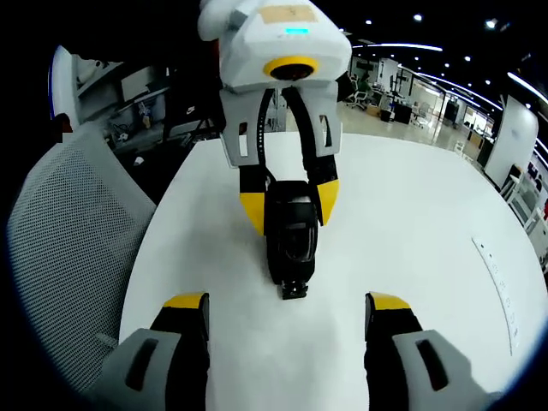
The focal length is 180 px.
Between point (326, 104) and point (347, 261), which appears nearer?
point (326, 104)

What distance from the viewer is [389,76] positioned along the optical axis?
137.16 inches

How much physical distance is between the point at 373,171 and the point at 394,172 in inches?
2.39

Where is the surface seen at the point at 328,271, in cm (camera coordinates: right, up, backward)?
(5.3, -6.8, -18.9)

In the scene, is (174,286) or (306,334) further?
(174,286)

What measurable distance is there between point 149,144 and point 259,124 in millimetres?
1152

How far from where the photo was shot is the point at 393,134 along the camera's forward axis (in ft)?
8.751

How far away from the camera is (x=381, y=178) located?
328mm

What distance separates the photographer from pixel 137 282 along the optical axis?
0.164 meters

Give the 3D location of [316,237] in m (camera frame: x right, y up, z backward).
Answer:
(0.030, -0.023, -0.148)

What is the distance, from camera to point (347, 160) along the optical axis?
37.3 cm

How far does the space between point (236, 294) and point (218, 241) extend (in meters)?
0.077

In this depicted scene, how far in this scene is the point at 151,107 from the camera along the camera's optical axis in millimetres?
846

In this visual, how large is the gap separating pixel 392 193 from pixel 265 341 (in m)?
0.310

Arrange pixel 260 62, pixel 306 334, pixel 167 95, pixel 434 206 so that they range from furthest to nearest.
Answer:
pixel 167 95 → pixel 434 206 → pixel 306 334 → pixel 260 62

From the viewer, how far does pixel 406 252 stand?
0.201 metres

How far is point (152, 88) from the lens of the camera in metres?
0.811
